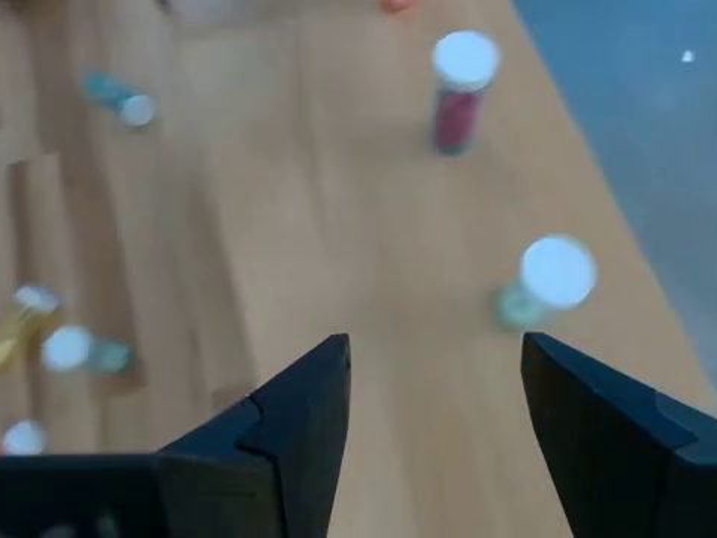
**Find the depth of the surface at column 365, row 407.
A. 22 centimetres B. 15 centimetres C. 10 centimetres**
A

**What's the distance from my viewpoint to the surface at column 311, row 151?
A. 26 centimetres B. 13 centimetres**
A

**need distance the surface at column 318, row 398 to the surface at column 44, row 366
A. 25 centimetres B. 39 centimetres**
B

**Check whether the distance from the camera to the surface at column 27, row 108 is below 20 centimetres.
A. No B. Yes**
A

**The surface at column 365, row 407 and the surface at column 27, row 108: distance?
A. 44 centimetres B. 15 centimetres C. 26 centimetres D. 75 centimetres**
A

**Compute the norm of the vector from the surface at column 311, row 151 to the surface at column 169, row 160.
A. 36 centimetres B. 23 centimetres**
B

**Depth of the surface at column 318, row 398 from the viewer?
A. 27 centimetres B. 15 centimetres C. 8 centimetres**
C

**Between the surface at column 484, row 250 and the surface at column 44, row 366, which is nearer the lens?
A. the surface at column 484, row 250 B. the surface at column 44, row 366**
A

